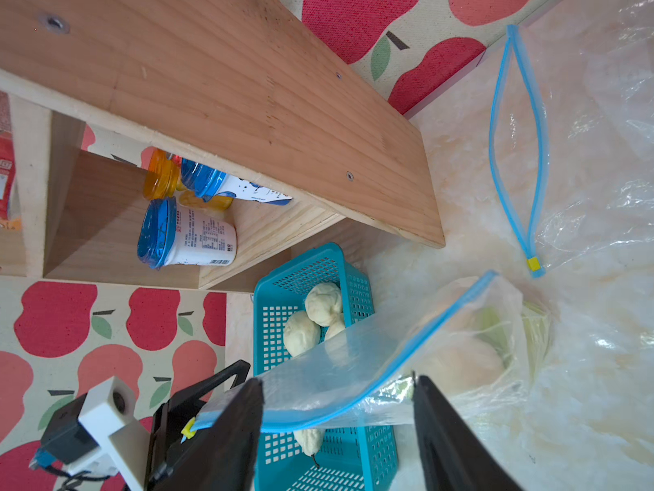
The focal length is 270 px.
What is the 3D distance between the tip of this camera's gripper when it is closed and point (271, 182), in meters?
0.155

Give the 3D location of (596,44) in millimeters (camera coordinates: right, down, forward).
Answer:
(321, -223, 310)

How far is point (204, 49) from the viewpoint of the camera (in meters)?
0.195

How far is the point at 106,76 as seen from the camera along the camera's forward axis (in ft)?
0.480

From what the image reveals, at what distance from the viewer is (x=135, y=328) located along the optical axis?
78.7 cm

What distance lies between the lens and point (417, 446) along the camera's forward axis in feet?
1.286

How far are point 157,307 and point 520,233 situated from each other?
92.1 centimetres

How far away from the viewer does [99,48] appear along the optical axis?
0.482 ft

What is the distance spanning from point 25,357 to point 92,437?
2.119 ft

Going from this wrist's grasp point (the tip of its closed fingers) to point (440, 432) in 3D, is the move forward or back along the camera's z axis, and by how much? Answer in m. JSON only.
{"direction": "back", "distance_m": 0.026}

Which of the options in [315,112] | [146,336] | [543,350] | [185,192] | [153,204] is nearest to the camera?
[315,112]

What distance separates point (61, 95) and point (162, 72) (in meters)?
0.056

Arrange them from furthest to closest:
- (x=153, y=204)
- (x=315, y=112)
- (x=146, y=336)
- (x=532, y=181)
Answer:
(x=146, y=336) > (x=153, y=204) > (x=532, y=181) > (x=315, y=112)

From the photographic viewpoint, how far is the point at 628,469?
24.7 centimetres

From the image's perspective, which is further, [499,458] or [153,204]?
[153,204]

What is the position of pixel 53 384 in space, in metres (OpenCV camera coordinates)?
(-0.622, 0.294, 0.652)

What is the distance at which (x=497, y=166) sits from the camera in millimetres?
366

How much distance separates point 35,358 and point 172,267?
1.481ft

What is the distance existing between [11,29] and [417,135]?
0.450m

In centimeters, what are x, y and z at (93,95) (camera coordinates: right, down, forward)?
(-11.8, -7.1, 14.0)

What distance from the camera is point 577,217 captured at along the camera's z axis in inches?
11.79

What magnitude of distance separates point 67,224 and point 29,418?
48.3 cm

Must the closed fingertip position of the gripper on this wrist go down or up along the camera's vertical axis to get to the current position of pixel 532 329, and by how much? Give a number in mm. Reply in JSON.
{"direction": "down", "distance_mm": 34}

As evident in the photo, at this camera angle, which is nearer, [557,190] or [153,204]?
[557,190]

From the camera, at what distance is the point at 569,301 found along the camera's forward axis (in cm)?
29.4

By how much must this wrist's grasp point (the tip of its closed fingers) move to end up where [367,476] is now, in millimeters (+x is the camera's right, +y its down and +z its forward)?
(45, 203, 231)
